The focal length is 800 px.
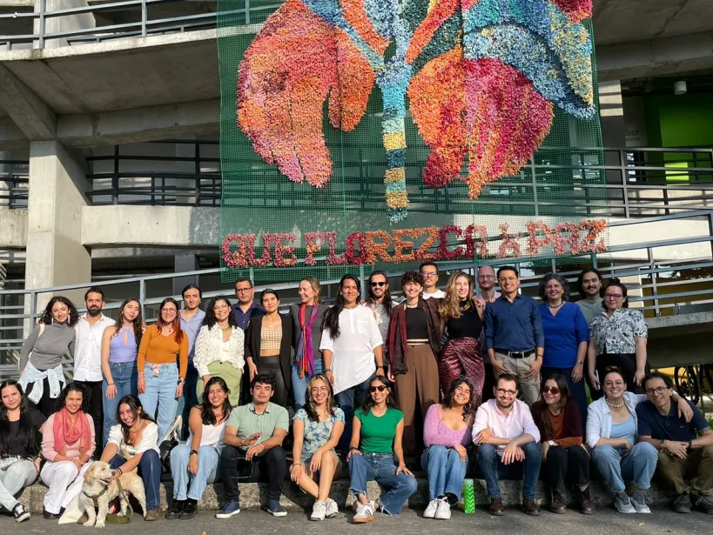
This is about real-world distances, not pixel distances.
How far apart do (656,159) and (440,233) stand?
9.40 metres

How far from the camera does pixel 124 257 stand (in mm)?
15631

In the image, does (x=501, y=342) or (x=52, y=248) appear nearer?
(x=501, y=342)

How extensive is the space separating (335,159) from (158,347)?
3.71 m

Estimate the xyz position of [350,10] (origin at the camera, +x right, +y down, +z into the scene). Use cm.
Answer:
(-8, -306, 955)

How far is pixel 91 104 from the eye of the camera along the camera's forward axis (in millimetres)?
12622

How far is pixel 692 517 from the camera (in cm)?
554

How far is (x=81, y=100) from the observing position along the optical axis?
1245 cm

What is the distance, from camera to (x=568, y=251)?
894 cm

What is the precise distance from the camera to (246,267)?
9.30 metres

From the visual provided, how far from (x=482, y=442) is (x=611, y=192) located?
1145cm

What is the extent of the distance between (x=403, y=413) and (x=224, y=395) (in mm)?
1398

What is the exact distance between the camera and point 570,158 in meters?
9.18

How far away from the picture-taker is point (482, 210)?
9187 mm

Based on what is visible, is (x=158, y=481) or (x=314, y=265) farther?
(x=314, y=265)

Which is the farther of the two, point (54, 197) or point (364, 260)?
point (54, 197)

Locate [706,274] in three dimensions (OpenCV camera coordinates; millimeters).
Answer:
(6705, 133, 15751)

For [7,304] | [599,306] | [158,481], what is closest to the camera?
[158,481]

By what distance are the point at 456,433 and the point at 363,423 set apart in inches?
26.9

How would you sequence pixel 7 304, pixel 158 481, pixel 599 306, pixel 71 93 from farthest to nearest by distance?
1. pixel 7 304
2. pixel 71 93
3. pixel 599 306
4. pixel 158 481

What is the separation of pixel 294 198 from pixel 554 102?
3.20 m

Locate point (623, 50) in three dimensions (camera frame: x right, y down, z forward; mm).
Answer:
(4053, -3308, 12396)

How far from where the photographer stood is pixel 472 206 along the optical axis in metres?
9.20
